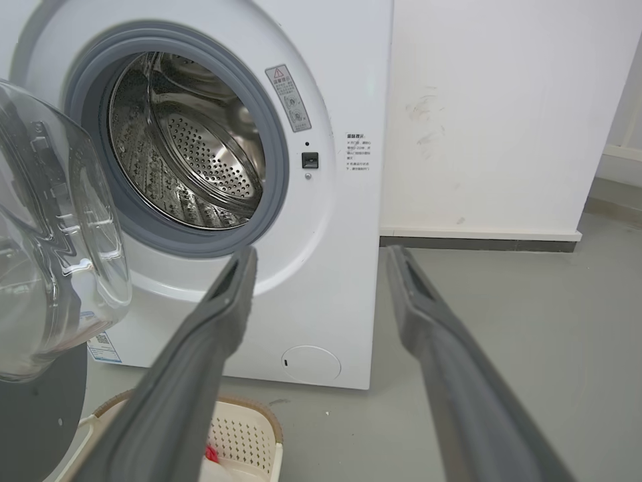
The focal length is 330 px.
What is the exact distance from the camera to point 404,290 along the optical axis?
0.299 feet

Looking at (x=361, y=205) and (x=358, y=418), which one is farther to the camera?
(x=358, y=418)

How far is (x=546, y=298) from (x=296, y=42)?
91.6 cm

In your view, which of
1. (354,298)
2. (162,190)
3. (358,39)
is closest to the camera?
(358,39)

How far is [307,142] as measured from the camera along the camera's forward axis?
1.424 ft

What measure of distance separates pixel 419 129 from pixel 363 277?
0.619 m

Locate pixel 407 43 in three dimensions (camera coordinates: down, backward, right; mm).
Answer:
(-511, -844, 223)

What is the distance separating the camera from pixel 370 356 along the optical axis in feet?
1.975

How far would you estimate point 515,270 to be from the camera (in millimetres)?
1013

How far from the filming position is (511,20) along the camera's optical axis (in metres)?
0.791

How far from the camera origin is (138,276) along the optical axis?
58.1 centimetres

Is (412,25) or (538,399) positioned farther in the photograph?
(412,25)

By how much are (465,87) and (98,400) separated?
1153 millimetres

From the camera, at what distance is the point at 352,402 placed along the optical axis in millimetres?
665

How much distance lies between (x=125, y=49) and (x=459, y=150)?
33.78 inches

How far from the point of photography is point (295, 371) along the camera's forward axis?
652 mm

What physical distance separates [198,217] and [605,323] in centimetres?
105.1

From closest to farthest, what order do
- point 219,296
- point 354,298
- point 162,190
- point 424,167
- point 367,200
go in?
1. point 219,296
2. point 367,200
3. point 354,298
4. point 162,190
5. point 424,167

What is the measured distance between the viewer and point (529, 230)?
1.060 meters

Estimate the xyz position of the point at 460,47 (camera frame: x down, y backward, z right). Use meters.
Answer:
(-0.496, -0.833, 0.355)

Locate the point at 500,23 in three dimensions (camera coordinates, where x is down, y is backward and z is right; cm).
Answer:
(-53.6, -79.7, 44.2)

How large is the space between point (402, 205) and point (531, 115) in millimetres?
426

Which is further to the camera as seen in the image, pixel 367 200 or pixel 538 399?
pixel 538 399
